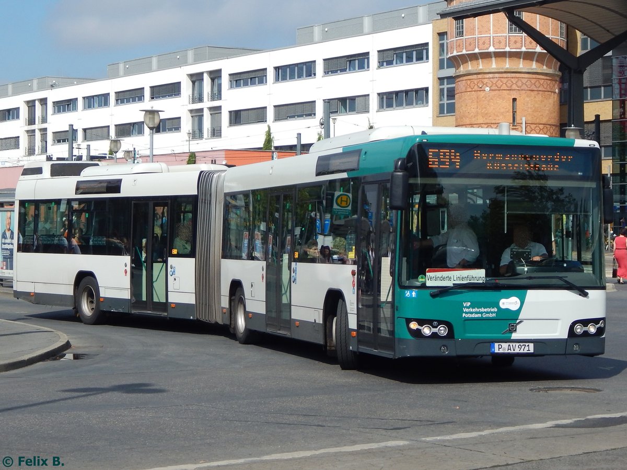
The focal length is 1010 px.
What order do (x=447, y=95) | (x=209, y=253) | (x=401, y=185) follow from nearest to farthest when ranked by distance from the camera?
(x=401, y=185), (x=209, y=253), (x=447, y=95)

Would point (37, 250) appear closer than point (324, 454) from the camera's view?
No

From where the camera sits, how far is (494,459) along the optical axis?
24.2 ft

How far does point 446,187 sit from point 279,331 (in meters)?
4.59

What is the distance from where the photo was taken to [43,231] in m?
21.7

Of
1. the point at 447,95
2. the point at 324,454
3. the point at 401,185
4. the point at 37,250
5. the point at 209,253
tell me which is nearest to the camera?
the point at 324,454

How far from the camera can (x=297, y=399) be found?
10.6 m

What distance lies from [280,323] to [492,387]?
172 inches

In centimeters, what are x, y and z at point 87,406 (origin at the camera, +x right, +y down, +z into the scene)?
(-228, 173, 1018)

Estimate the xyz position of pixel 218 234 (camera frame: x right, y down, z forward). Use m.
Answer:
(-1.69, -0.01, 17.86)

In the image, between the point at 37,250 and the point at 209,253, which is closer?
the point at 209,253

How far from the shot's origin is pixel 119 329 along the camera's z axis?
2019cm

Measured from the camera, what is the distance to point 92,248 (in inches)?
807

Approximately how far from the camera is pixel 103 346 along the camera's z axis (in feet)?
54.9

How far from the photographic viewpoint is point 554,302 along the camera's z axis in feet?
37.8

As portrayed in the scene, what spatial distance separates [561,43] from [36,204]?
39.0 meters

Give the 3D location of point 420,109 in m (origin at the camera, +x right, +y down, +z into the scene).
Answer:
(7.51, -8.77, 70.69)

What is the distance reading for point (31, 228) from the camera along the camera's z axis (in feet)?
72.3

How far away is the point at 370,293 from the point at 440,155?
188cm

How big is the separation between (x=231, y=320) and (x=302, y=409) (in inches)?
296

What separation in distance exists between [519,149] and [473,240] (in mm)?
1294

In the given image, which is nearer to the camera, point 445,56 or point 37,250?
point 37,250

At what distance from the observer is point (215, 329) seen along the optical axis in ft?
66.9
